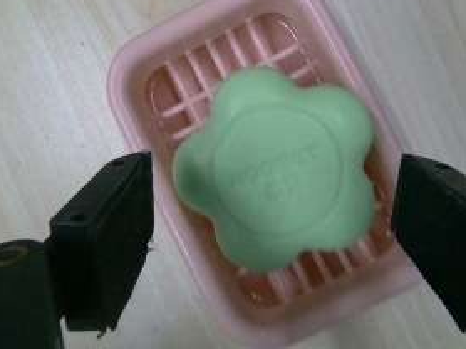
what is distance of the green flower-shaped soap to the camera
About 4.2in.
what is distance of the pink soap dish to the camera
About 5.1in.
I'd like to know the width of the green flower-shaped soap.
About 2.3in.
